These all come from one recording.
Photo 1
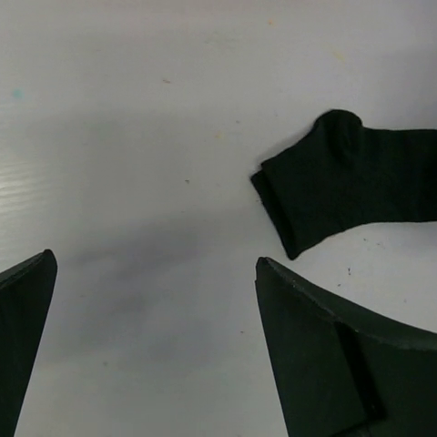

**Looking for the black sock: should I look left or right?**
right

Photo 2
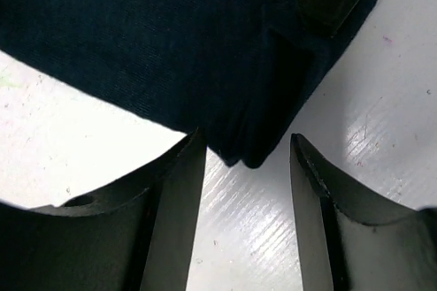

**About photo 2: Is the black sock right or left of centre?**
left

